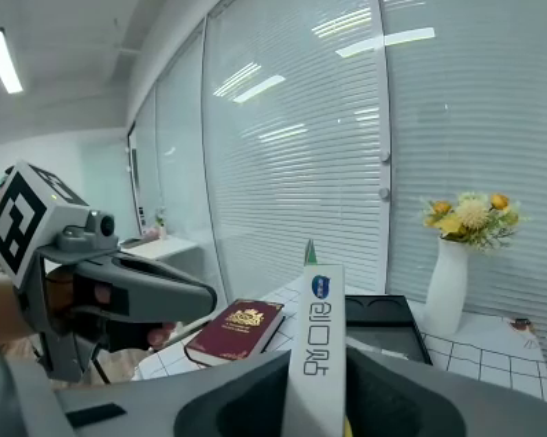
1. How far into the scene is the spot at <384, 265>, counting from the camera?
Approximately 58.2 centimeters
2. Guess how far the spot at <425, 238> is from the lens.
Approximately 49.3 centimeters
3. Of the spot at <210, 215> and the spot at <377, 212>, which is a longer way from the camera?
The spot at <210, 215>
4. Out of the spot at <303, 379> and the spot at <473, 204>, which is closer in?
The spot at <303, 379>
5. Estimate how far from the lens the spot at <400, 290> is.
Approximately 56.2 centimeters
